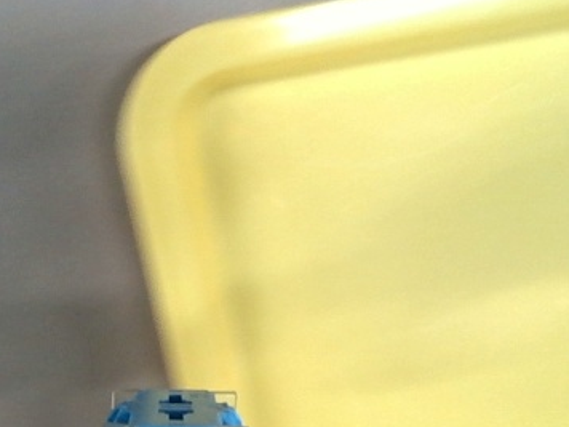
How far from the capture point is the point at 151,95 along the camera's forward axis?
0.194 meters

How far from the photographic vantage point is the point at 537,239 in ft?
0.845

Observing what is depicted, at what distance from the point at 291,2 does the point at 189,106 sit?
0.049m

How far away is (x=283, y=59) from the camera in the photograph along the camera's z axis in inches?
7.92

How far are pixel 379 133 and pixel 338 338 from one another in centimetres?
8.6

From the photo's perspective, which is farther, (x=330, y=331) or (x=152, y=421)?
(x=330, y=331)

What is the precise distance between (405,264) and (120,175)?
117 mm

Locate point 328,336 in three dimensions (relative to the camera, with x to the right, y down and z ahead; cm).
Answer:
(1.8, 5.2, 26.0)

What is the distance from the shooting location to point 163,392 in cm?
15.0

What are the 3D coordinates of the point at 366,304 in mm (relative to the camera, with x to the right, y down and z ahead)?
(33, 38, 257)

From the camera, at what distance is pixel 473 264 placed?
0.257m

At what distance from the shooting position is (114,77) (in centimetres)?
21.5

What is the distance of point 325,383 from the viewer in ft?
0.876

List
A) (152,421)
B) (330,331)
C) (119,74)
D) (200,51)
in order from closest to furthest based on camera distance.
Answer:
(152,421)
(200,51)
(119,74)
(330,331)

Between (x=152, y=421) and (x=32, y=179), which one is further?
(x=32, y=179)

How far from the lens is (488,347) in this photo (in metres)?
0.271

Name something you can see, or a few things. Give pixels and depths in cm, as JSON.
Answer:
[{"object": "yellow tray", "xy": [461, 258], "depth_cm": 25.6}]

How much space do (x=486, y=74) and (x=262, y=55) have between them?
8.6 cm
